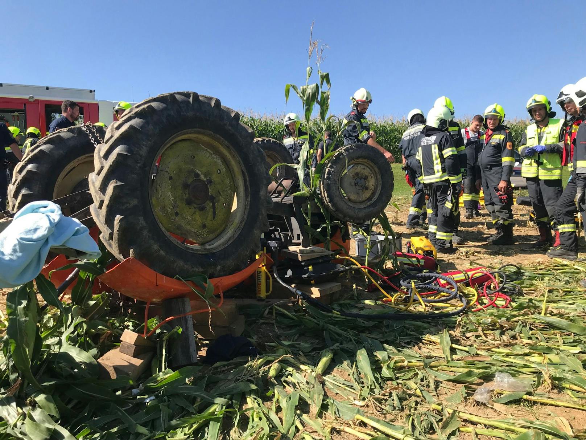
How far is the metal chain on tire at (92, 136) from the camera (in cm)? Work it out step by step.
Endpoints: (81, 124), (97, 146)
Physical size ≈ 22.6 cm
Size in pixels = √((97 − 81)² + (146 − 124)²) = 27 px
Focal length ≈ 400 px
Distance = focal length × physical size / size in pixels = 400 × 22.6 / 27 = 334.8 cm
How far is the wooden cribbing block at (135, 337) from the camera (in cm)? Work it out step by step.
Endpoints: (121, 334), (154, 344)
Physical size ≈ 20.8 cm
Size in pixels = √((154 − 121)² + (344 − 334)²) = 34 px
Distance = focal length × physical size / size in pixels = 400 × 20.8 / 34 = 244.7 cm
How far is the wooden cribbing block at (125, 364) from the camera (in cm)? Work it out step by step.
Endpoints: (97, 360), (148, 366)
Physical size ≈ 29.4 cm
Size in pixels = √((148 − 97)² + (366 − 360)²) = 51 px
Distance = focal length × physical size / size in pixels = 400 × 29.4 / 51 = 230.6 cm
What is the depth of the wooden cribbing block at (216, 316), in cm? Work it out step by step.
Endpoints: (191, 315), (238, 314)
Physical size ≈ 35.1 cm
Size in pixels = √((238 − 191)² + (315 − 314)²) = 47 px
Distance = focal length × physical size / size in pixels = 400 × 35.1 / 47 = 298.7 cm
